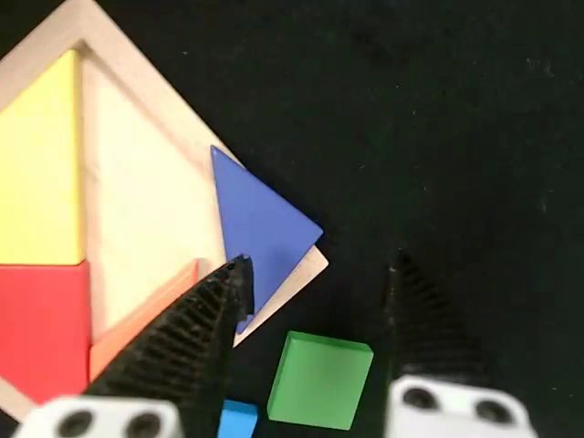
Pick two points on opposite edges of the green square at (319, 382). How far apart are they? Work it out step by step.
Actual size ≈ 3.6 cm
Endpoints: (275, 374), (362, 390)
Size in the image = √((362 − 275)² + (390 − 374)²) = 88 px
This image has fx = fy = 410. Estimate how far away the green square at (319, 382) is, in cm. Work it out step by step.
Distance from the camera = focal length × actual size ÷ size in the image = 410 × 3.6 ÷ 88 = 16.8 cm
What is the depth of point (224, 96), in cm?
14.5
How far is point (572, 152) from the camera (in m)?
0.172
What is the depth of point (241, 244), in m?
0.150
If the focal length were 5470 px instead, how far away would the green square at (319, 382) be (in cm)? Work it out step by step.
Distance from the camera = focal length × actual size ÷ size in the image = 5470 × 3.6 ÷ 88 = 223.8 cm
